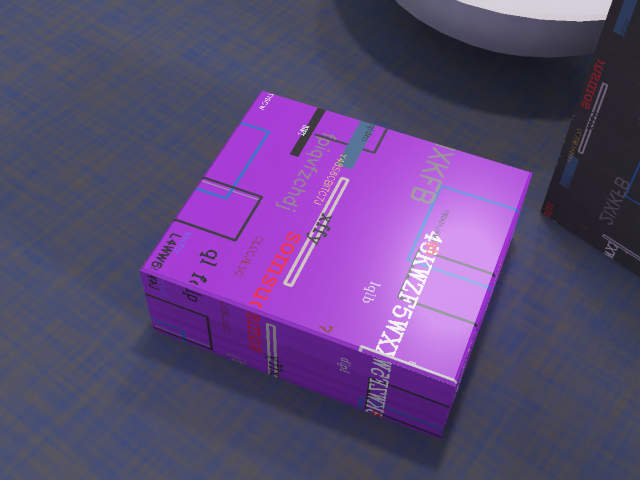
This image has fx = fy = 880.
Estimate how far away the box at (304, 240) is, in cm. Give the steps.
Actual size: about 8.5 cm
Edge pixels: (188, 199), (487, 306)
Size in the image = sqrt((487 - 188)^2 + (306 - 199)^2) = 318 px
Distance from the camera = focal length * actual size / size in the image = 880 * 8.5 / 318 = 23.5 cm
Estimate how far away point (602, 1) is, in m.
0.340
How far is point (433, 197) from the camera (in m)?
0.242
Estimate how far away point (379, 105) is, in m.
0.307
